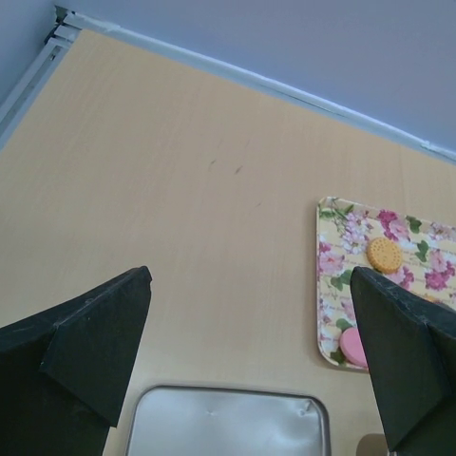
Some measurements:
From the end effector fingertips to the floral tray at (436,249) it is 44.6cm.
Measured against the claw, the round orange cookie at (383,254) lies right.
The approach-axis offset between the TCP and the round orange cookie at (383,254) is 19.5cm.
